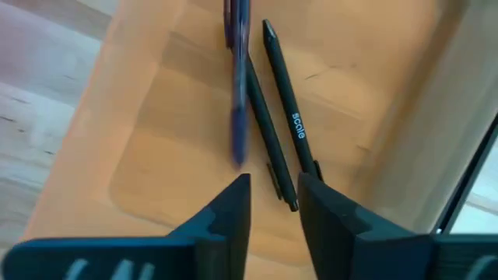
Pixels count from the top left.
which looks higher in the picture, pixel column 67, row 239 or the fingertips the fingertips
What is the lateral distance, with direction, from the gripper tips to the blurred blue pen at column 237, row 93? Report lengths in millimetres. 22 mm to the left
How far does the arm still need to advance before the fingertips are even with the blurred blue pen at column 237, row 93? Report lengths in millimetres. 78 mm
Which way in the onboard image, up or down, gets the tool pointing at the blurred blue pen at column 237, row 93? up
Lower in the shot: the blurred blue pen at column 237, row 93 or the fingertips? the fingertips
